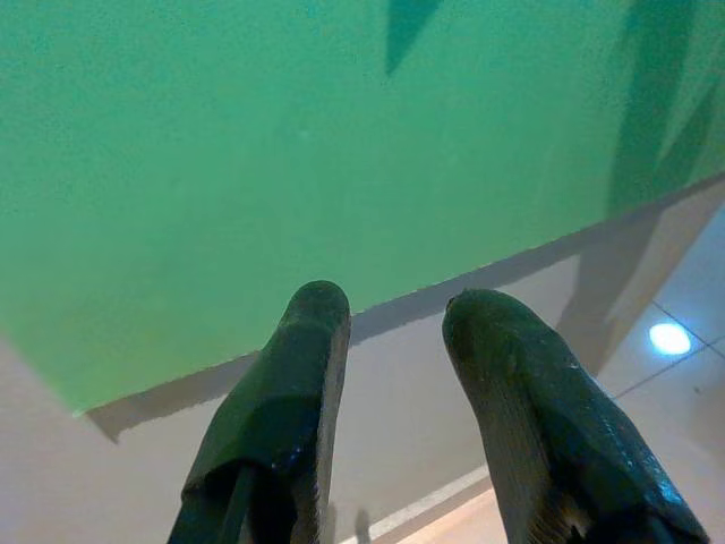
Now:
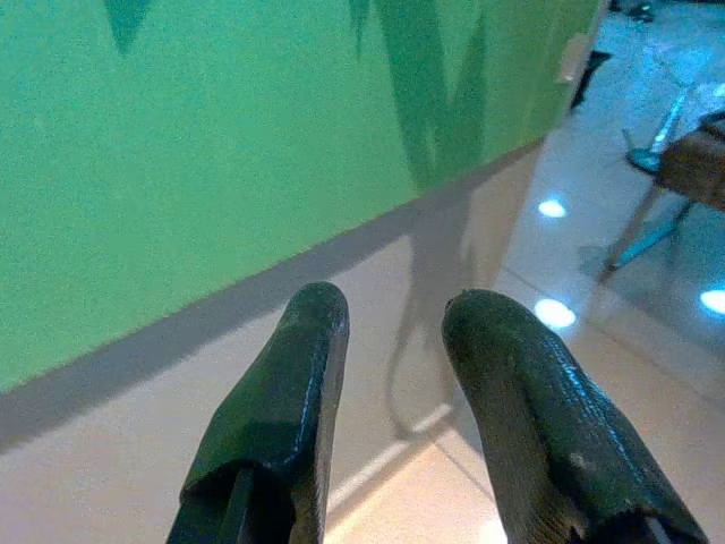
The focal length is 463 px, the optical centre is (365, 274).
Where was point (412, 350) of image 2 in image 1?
hidden
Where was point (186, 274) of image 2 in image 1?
[380, 279]
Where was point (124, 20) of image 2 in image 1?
[395, 41]
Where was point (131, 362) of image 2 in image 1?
hidden
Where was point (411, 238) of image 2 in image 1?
[582, 258]
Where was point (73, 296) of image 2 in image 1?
hidden
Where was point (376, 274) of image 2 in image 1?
[538, 291]
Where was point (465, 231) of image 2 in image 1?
[637, 255]
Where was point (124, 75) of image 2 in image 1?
[381, 92]
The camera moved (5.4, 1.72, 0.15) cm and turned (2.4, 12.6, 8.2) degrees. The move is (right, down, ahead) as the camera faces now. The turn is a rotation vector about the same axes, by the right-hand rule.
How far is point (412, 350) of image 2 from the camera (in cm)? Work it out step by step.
Same point in image 1: hidden, so can't triangulate
Depth by eye ~ 60.9 cm
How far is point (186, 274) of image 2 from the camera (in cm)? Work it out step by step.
Same point in image 1: (380, 279)
Lens distortion: small
With the camera's turn undone = (380, 279) rotated by (-2.4, -12.6, -8.2) degrees = (279, 304)
Shift in x = 279 - 186 = 93 px
Pixels from centre = 279 - 365 = -86 px
Depth = (focal length * move right - pixels from centre * move ahead) / shift = (463 * 5.4 - (-86) * 0.15) / 93 = (2500.2 - (-12.9)) / 93 = 2513.1 / 93 = 27.0 cm
